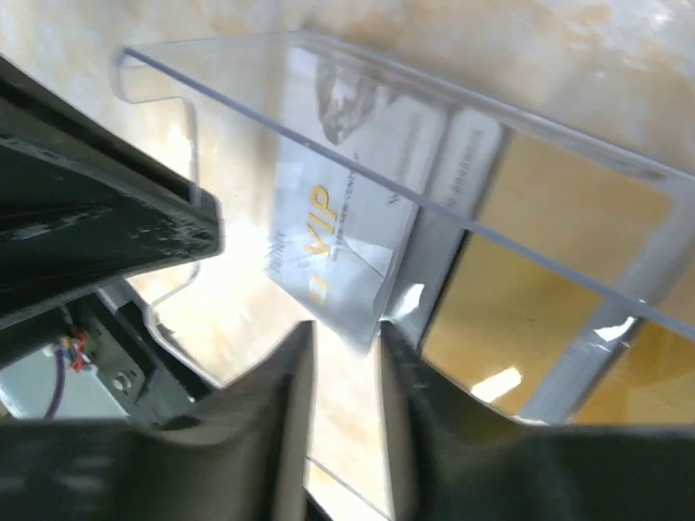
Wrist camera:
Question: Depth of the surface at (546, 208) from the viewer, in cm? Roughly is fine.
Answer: 12 cm

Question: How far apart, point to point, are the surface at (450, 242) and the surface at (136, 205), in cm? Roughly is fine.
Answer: 9 cm

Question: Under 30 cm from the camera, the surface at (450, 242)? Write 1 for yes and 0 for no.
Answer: 1

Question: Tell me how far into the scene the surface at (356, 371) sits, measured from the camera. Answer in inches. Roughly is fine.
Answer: 8 in

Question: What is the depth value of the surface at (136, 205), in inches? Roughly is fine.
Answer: 5 in

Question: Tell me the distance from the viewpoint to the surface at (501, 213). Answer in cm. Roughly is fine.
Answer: 12 cm

